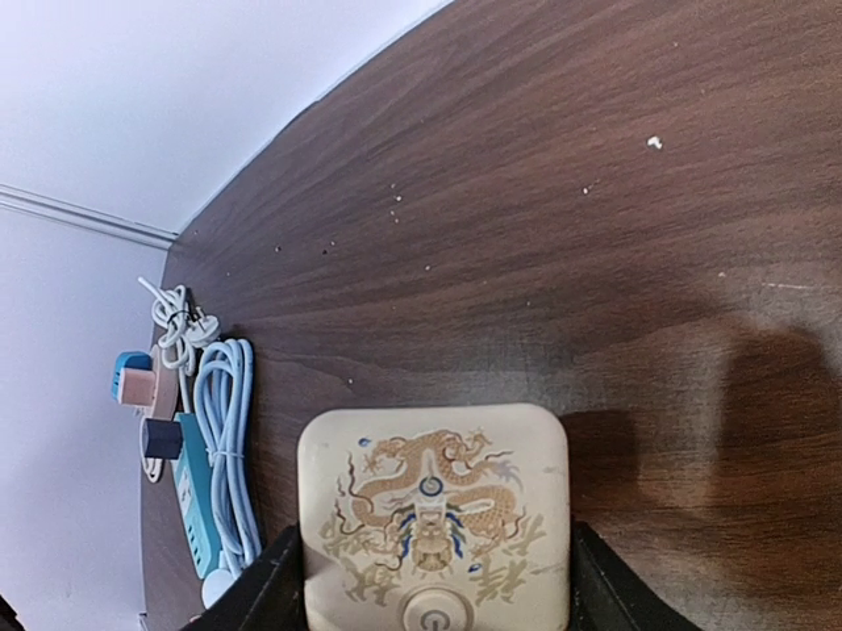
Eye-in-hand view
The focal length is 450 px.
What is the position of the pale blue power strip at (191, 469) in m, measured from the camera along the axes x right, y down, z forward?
(-0.196, 0.131, 0.320)
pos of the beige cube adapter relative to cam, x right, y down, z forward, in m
(0.002, 0.038, 0.082)
